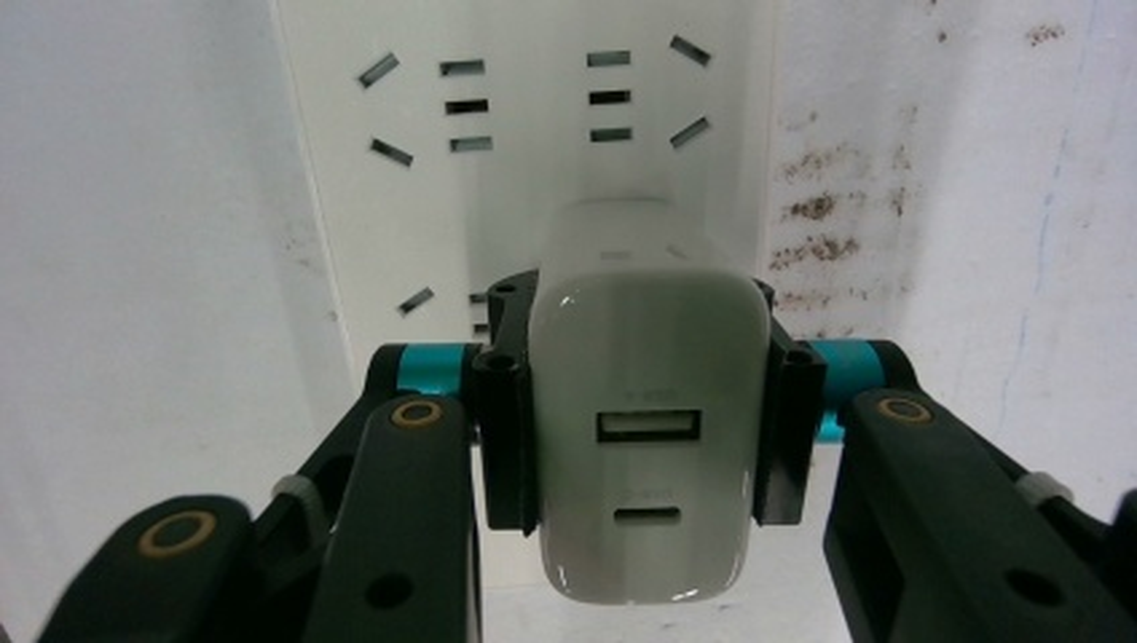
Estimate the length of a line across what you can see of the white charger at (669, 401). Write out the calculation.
True span ≈ 3.1 cm
Edge pixels: (534, 401), (760, 401)
Span in the image = 760 - 534 = 226 px
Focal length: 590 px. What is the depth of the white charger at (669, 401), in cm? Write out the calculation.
Distance from the camera = focal length · true span / span in the image = 590 · 3.1 / 226 = 8.1 cm
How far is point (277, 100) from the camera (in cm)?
12.6
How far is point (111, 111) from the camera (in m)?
0.125
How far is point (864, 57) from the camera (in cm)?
12.8
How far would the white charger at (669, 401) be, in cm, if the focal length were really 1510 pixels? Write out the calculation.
Distance from the camera = focal length · true span / span in the image = 1510 · 3.1 / 226 = 20.7 cm
